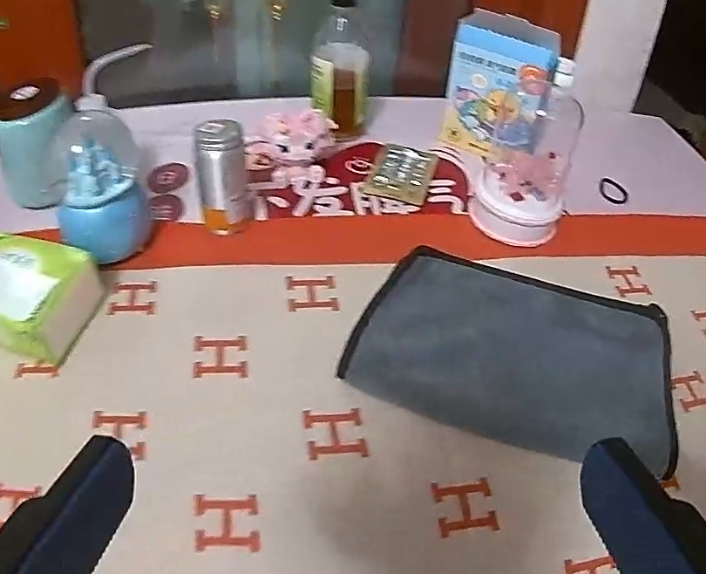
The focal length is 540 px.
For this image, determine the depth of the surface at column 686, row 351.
19.0in

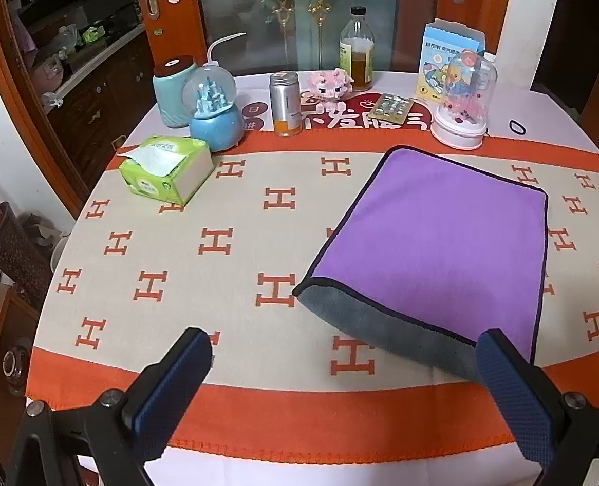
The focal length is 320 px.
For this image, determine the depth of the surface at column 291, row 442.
10.6in

